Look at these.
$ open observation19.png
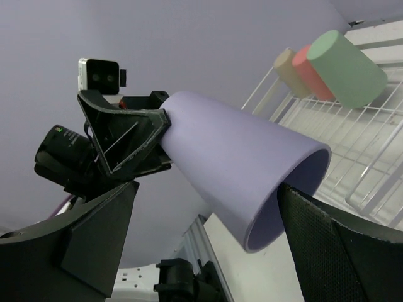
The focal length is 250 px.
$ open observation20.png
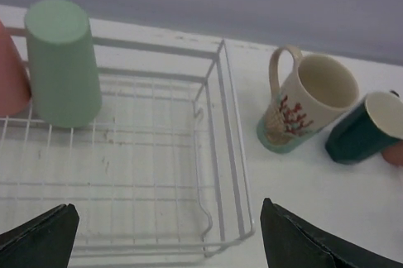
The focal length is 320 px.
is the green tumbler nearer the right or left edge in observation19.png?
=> Right
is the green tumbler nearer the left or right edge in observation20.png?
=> Left
